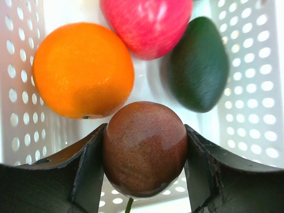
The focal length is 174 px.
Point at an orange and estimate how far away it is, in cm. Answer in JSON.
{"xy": [82, 71], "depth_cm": 11.2}
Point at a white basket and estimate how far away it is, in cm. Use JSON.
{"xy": [253, 88], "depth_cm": 16.4}
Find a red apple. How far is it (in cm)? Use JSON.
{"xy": [146, 24], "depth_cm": 12.9}
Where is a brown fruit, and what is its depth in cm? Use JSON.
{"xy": [142, 161], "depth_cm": 9.4}
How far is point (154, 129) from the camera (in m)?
0.10
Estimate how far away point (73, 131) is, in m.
0.17
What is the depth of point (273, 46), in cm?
14.5
